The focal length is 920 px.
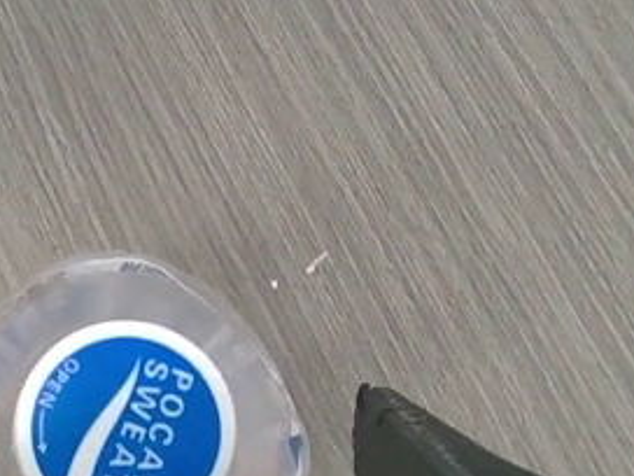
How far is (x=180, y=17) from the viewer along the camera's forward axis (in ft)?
1.13

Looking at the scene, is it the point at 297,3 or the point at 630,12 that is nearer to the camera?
the point at 297,3

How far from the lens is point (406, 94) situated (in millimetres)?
356

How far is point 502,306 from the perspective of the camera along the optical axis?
342 mm

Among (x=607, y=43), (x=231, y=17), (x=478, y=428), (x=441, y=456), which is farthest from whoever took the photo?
(x=607, y=43)

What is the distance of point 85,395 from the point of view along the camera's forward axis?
4.48 inches

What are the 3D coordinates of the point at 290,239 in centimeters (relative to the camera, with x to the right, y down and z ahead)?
(-1.0, 0.1, 33.1)

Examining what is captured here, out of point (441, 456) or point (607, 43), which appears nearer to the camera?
point (441, 456)

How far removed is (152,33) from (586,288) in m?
0.18

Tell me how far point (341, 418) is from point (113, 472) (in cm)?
21.2

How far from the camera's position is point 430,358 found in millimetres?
330

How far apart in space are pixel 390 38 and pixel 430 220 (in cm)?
7.2

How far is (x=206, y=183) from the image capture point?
12.98 inches

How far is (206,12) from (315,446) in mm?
165

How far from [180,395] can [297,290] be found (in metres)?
0.21

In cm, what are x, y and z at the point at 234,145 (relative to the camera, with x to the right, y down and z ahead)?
(-3.1, -3.3, 33.6)

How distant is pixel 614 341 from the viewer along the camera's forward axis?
0.35 m

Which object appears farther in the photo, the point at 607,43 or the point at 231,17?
the point at 607,43

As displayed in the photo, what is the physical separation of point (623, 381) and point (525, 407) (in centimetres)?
3.8

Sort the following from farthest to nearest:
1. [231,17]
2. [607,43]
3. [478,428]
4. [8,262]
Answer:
[607,43]
[231,17]
[478,428]
[8,262]

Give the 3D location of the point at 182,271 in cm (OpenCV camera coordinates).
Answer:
(-4.7, 1.2, 31.9)

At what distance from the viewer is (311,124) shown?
1.130 feet

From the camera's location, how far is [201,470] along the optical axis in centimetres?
11.4
